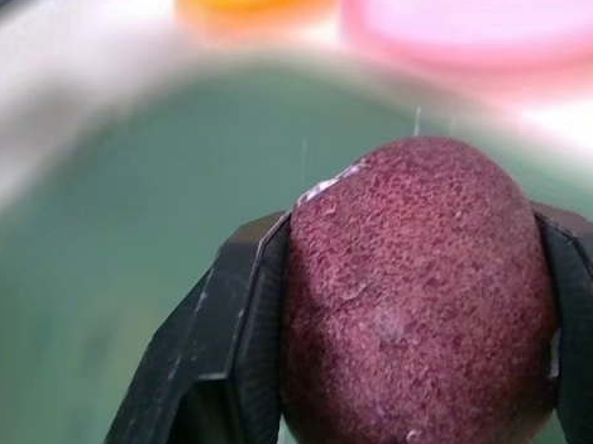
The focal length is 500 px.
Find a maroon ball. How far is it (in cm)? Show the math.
Position in the image: (420, 319)
Edges: (283, 318), (555, 318)
Size in pixels = 555 − 283 = 272 px
Real size ≈ 4.2 cm
Distance from the camera = focal length × real size / size in pixels = 500 × 4.2 / 272 = 7.7 cm
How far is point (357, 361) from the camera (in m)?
0.070
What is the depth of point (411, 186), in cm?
8.1
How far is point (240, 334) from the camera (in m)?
0.063
